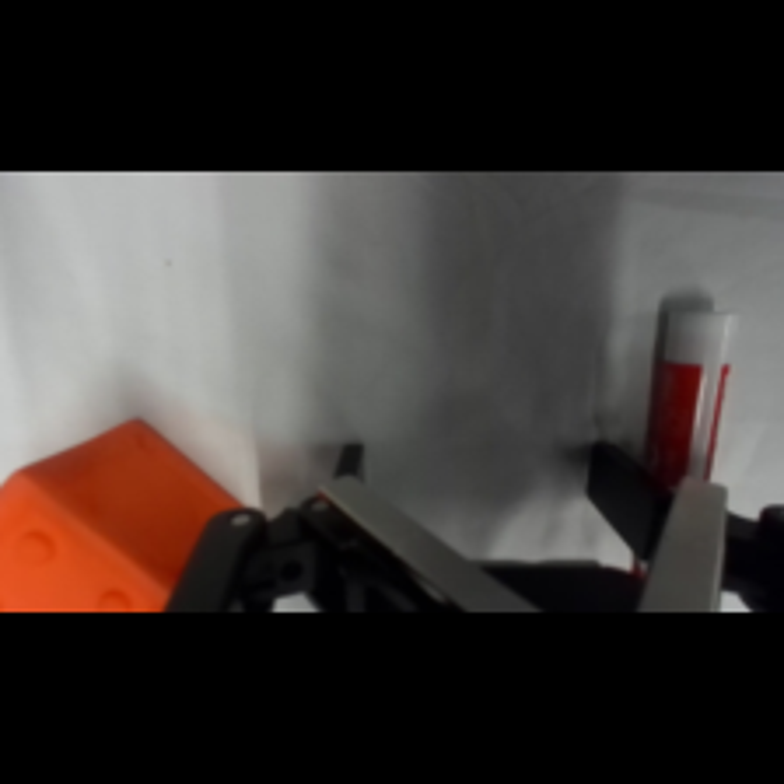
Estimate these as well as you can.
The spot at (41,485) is 2 in above the work surface.
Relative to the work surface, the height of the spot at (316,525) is 2 in.
